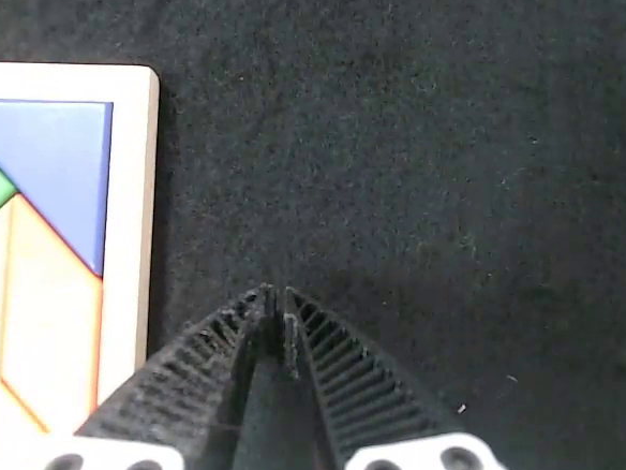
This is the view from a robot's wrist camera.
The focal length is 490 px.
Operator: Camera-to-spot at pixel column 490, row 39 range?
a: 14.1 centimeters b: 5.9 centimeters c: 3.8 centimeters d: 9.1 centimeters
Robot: a: 14.1 centimeters
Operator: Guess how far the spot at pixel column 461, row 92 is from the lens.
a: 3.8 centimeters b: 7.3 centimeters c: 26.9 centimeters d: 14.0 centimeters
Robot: d: 14.0 centimeters
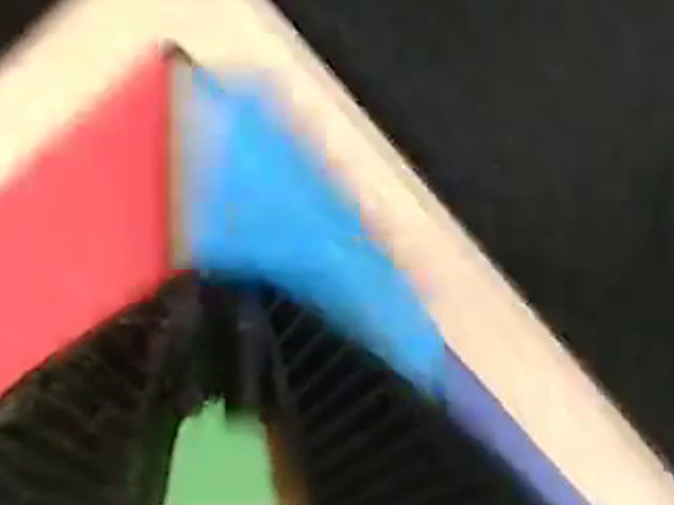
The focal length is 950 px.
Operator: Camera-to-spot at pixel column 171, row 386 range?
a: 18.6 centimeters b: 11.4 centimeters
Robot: b: 11.4 centimeters
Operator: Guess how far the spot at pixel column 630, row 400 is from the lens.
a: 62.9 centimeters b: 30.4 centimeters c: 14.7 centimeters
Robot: c: 14.7 centimeters
